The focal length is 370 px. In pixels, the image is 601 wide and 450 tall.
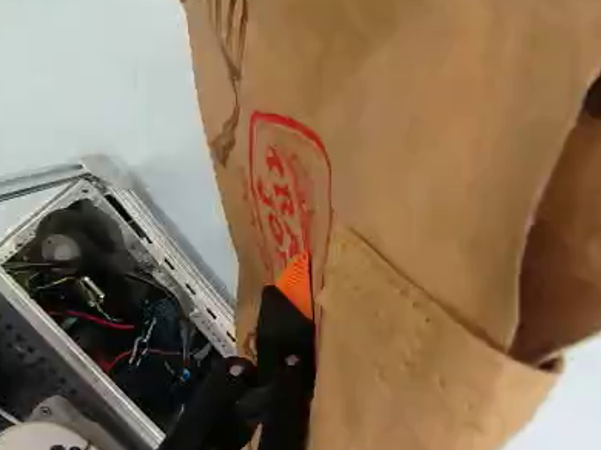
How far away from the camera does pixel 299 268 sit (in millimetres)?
128

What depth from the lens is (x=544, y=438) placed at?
2.272ft

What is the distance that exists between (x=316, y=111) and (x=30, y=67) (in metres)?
0.654

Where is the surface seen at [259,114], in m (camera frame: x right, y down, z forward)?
(-0.014, -0.038, 0.126)

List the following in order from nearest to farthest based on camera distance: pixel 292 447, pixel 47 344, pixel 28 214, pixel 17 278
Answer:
pixel 292 447 < pixel 47 344 < pixel 17 278 < pixel 28 214

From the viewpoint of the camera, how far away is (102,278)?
503 mm

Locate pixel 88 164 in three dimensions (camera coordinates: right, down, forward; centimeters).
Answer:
(-28.1, -8.2, 49.9)

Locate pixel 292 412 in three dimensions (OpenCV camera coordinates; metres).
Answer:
(-0.002, 0.056, 0.112)

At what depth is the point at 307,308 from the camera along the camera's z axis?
0.127m

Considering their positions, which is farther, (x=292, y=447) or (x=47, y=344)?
(x=47, y=344)

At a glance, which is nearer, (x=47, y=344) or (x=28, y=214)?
(x=47, y=344)

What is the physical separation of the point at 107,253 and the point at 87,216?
58mm

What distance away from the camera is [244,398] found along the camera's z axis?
0.401 feet

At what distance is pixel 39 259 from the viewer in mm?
500

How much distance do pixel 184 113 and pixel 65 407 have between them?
0.405 meters

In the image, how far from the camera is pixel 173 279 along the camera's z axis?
1.826 feet

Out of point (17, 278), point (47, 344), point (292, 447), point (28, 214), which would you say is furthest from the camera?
point (28, 214)

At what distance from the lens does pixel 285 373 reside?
124 mm

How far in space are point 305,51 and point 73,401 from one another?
365 millimetres

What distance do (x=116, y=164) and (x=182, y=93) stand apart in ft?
0.532

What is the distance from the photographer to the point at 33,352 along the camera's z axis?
319 millimetres

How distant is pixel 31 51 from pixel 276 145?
629mm
